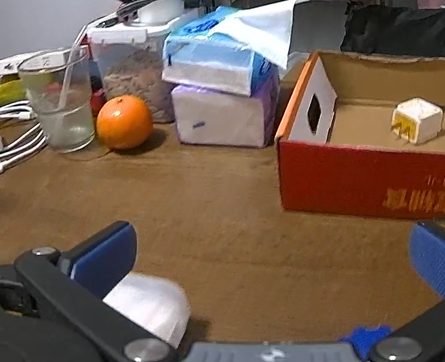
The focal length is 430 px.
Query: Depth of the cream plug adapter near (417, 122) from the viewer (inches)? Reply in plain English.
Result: It's about 16.1 inches away.
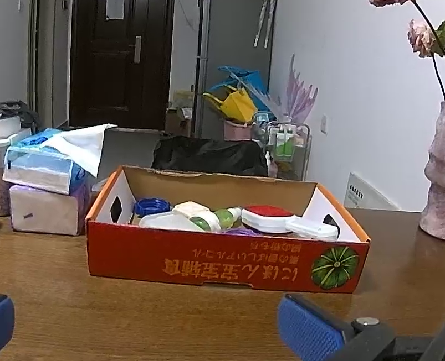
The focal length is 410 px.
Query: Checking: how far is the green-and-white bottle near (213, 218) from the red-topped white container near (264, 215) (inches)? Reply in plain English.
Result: About 2.8 inches.
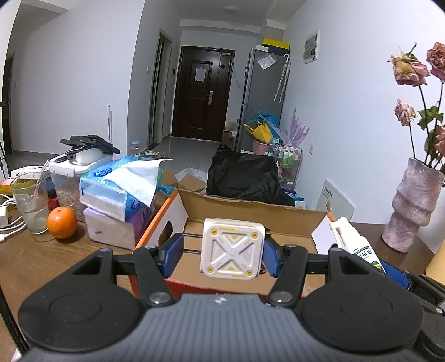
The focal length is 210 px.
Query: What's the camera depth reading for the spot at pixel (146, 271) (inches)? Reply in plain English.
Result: About 3.0 inches from the camera.
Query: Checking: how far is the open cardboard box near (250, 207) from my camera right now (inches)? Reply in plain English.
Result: It's 16.1 inches away.
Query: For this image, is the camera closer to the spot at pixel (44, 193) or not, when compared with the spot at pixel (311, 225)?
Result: Yes.
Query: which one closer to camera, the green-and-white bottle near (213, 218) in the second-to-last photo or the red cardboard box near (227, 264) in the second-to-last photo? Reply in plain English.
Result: Pretty sure it's the red cardboard box.
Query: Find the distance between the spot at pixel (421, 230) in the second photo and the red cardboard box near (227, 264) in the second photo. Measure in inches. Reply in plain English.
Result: Looks like 17.9 inches.
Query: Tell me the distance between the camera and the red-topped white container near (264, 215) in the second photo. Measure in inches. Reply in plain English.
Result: I'd estimate 22.1 inches.
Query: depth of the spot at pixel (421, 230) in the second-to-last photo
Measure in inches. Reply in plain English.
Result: The camera is 28.0 inches from the spot at pixel (421, 230) in the second-to-last photo.
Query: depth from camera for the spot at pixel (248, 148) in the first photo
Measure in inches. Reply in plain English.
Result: Somewhere near 18.0 inches.
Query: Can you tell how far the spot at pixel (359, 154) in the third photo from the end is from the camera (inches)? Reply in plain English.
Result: 12.1 inches or so.
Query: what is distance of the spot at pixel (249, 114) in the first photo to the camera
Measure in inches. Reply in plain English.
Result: It's 17.1 inches away.
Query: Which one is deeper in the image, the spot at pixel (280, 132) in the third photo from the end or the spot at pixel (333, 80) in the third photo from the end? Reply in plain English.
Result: That would be the spot at pixel (333, 80) in the third photo from the end.
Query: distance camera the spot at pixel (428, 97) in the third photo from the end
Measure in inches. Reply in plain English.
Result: I'd estimate 18.9 inches.
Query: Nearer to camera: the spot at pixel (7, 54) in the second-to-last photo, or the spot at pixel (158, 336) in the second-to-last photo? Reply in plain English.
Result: The spot at pixel (158, 336) in the second-to-last photo is closer to the camera.
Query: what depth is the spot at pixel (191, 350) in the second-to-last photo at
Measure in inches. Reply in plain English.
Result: 13.9 inches or so.
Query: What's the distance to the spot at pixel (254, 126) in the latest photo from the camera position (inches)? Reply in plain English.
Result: It's about 101.7 inches away.
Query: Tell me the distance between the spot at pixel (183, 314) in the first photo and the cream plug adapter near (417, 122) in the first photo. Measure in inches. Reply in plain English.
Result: I'd say 11.9 inches.
